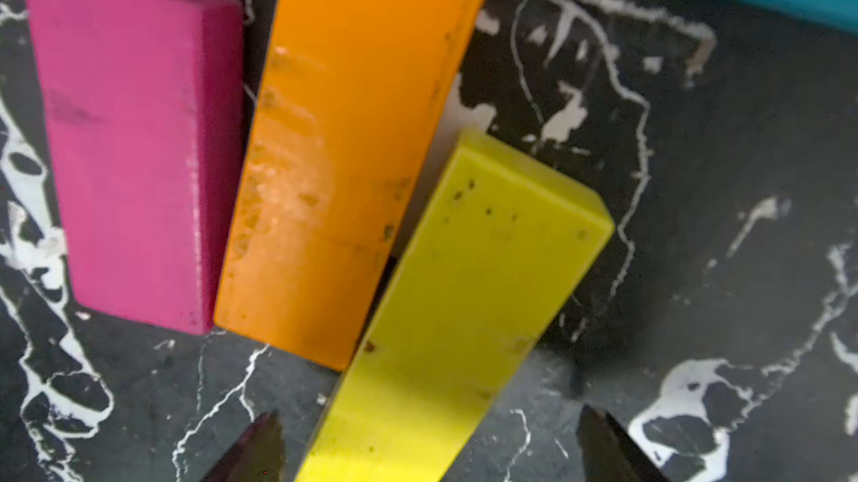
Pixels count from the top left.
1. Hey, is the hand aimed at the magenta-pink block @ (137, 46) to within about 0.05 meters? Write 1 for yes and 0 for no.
0
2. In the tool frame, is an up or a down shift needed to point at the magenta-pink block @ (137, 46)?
up
